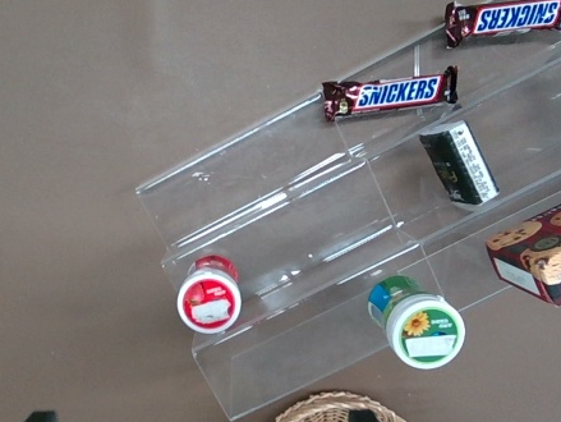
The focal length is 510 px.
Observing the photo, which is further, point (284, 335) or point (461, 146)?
point (284, 335)

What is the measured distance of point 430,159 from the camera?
1.774 ft

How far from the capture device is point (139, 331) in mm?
580

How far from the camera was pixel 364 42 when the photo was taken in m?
0.56

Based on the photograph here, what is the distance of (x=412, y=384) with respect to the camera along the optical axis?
611 mm

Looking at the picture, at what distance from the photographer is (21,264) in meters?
0.56

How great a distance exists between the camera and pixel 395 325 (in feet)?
1.19

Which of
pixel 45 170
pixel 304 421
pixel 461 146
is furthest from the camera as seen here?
pixel 304 421

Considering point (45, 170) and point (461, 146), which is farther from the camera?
point (45, 170)

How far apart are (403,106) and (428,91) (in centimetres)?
2.8

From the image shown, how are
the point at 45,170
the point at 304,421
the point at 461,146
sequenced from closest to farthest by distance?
the point at 461,146, the point at 45,170, the point at 304,421

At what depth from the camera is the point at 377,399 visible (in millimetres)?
612

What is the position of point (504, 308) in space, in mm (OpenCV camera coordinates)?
(257, 114, 605)

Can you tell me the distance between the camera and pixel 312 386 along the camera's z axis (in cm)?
60.6

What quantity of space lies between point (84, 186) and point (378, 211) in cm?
33.1

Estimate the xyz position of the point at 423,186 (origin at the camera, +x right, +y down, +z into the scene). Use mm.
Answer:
(159, -27, 583)

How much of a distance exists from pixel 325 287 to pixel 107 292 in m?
0.25

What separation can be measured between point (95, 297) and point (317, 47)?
14.69 inches

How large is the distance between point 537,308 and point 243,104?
40.8 cm

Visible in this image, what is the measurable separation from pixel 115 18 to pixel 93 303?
31.5cm

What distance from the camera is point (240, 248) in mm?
574

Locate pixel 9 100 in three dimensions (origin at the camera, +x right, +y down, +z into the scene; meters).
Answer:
(-0.293, -0.120, 0.538)

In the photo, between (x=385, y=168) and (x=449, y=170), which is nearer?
(x=449, y=170)
